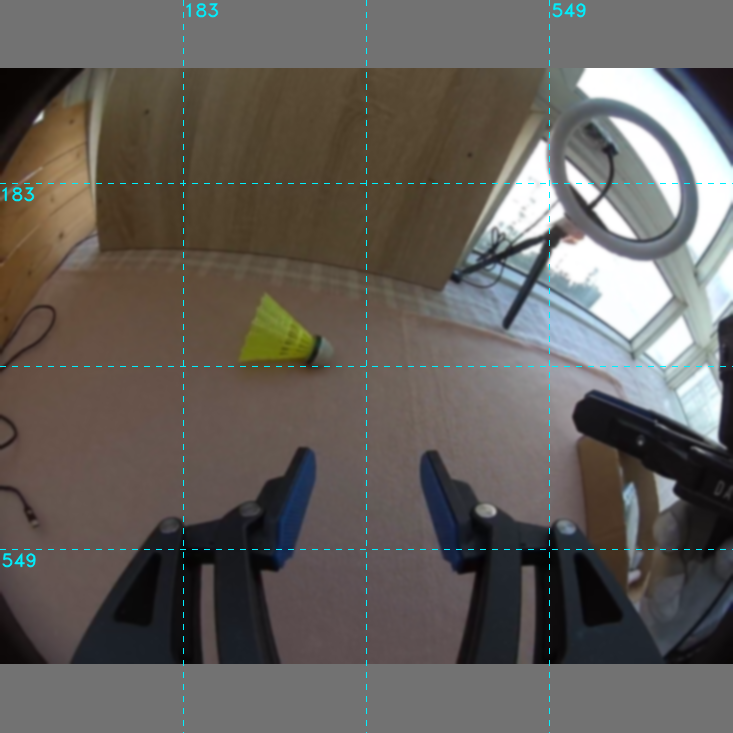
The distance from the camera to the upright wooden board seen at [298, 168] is 25 centimetres.
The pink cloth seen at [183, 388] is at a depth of 20 centimetres.
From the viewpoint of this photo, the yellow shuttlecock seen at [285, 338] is 22 centimetres away.
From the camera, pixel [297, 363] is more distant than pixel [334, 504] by 6 centimetres.
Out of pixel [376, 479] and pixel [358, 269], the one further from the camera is pixel [358, 269].
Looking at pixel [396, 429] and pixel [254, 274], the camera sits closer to pixel [396, 429].
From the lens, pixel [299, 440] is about 22 centimetres away.
